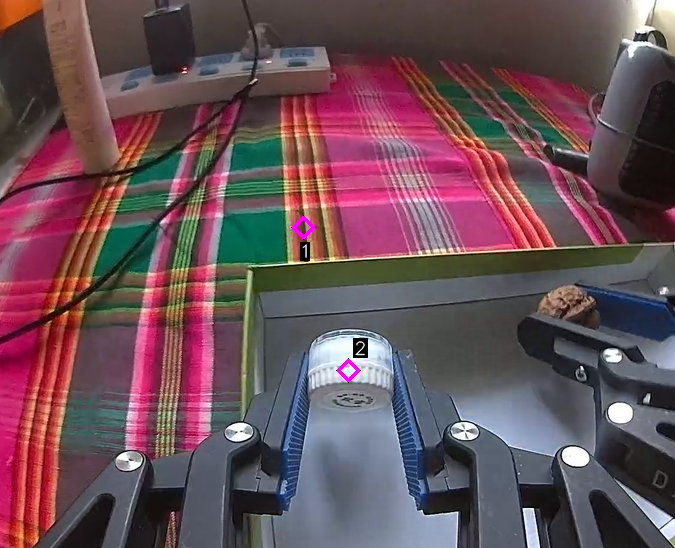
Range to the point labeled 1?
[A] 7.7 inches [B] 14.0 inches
[A] 7.7 inches

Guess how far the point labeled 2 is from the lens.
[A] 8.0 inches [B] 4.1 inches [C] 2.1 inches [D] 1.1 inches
[B] 4.1 inches

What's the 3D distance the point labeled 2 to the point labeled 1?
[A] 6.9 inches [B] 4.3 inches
[B] 4.3 inches

